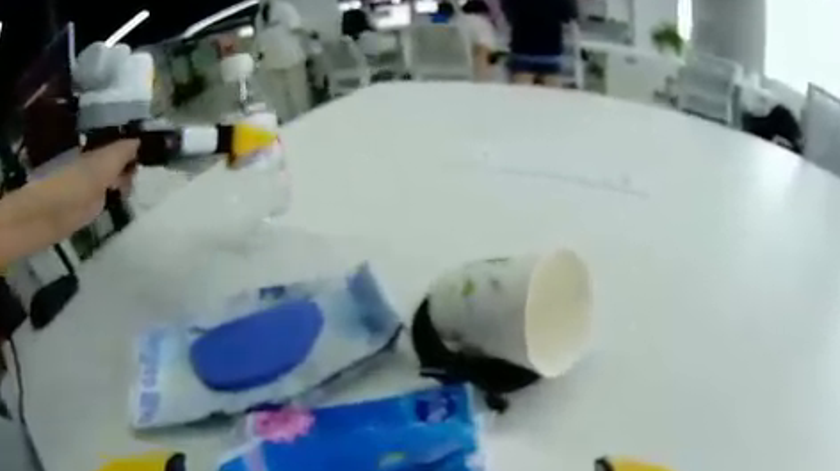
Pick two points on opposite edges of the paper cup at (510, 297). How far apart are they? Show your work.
True size: about 5.3 cm
Endpoints: (510, 258), (510, 361)
Apparent size = 361 - 258 = 103 px
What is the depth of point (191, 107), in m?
4.029
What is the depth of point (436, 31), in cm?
220.3
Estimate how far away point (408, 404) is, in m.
0.210
